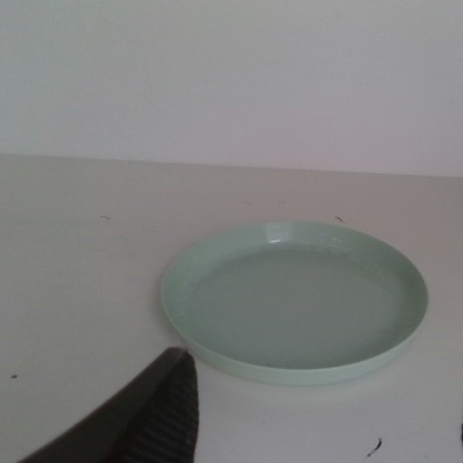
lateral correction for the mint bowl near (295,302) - 0.015 m to the left
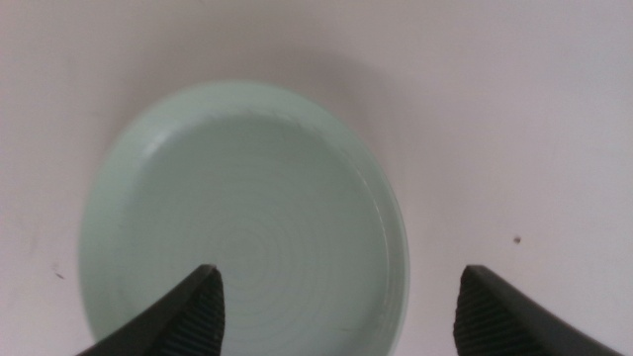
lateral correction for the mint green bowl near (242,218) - 0.049 m to the left
